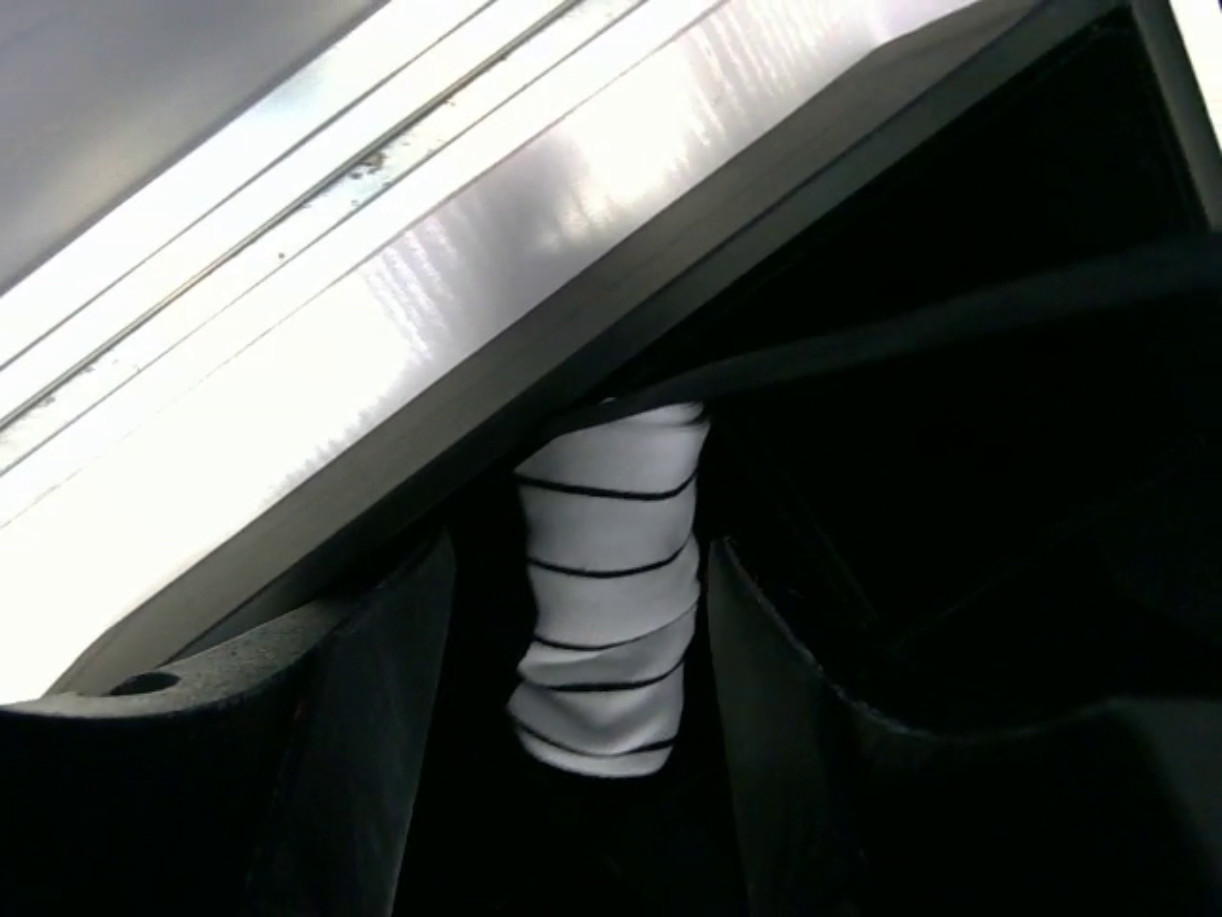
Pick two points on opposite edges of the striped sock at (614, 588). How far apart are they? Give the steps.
Actual size ≈ 3.4 cm
Opposite edges: (531, 584), (696, 593)
Apparent size = √((696 - 531)² + (593 - 584)²) = 165 px
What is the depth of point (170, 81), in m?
0.154
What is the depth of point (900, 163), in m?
0.109
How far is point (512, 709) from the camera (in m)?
0.156
